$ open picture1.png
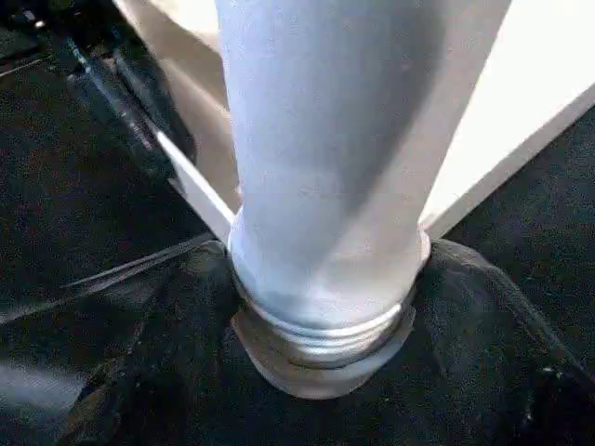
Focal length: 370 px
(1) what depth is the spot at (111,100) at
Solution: about 132 millimetres
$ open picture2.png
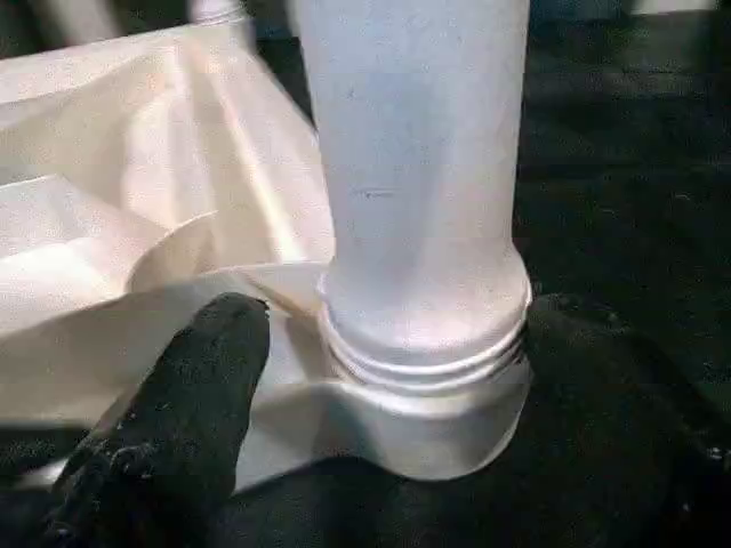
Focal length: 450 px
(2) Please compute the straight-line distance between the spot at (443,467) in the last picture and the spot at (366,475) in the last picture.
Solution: about 21 millimetres
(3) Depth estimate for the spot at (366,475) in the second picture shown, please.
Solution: about 120 millimetres
